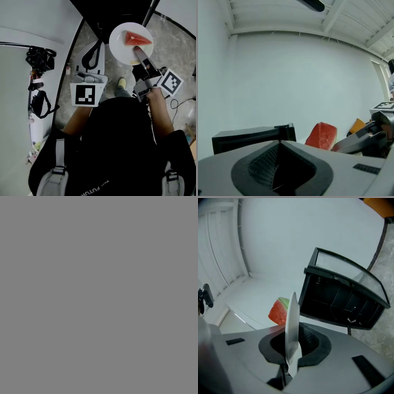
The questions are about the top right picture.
**Question:** Say which is nearer to the lens: pixel (243, 100) or pixel (299, 106). Reply in plain English.
**Answer:** In the depth comparison of pixel (243, 100) and pixel (299, 106), the closer one is pixel (243, 100).

**Question:** is the watermelon at (322, 135) closer than 10 in to the camera
**Answer:** yes

**Question:** How far into the scene is pixel (340, 97), counting from the camera (inches)? Reply in plain English.
**Answer:** The distance between the lens and pixel (340, 97) is 54.0 in.

